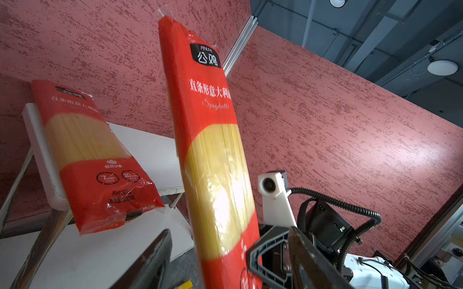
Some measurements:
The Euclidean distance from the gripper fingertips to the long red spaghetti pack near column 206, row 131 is 3.3 inches.
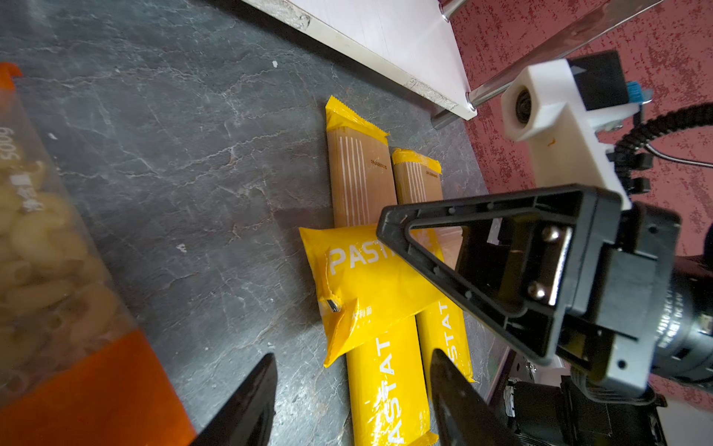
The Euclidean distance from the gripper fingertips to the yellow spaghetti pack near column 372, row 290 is 3.4 inches.
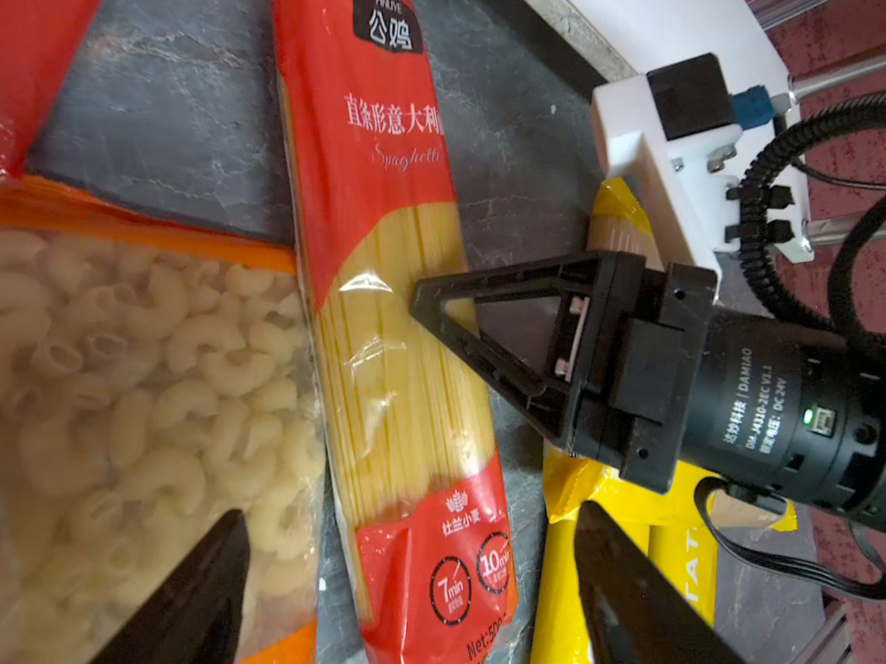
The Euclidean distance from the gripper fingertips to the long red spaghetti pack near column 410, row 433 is 3.5 inches.
